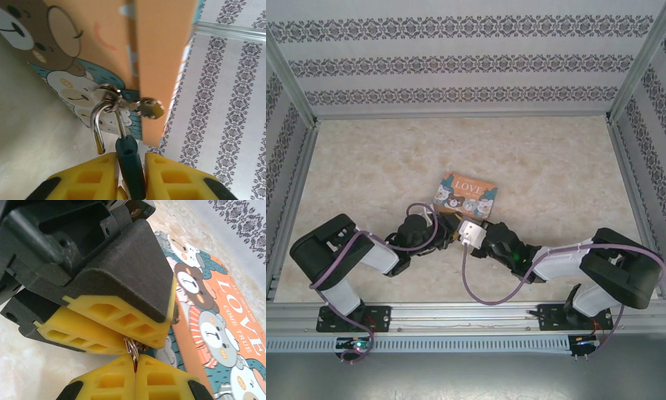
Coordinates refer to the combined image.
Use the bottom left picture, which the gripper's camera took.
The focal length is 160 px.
Judge whether the spot at x=77, y=318 lies more than 0.04 m away from the camera. Return a boolean. True
Judge whether the spot at x=166, y=306 lies more than 0.1 m away from the camera. Return a boolean. False
Judge whether the spot at x=242, y=317 lies more than 0.28 m away from the camera. Return a boolean. False
Judge whether the spot at x=34, y=298 lies more than 0.09 m away from the camera. Return a boolean. False
Judge whether the spot at x=162, y=326 lies more than 0.041 m away from the camera. Return a boolean. True
Judge whether the spot at x=24, y=375 lies more than 0.2 m away from the camera. Return a boolean. False
Estimate how far from the lens the spot at x=250, y=316 is. Answer in m. Around 0.177 m.
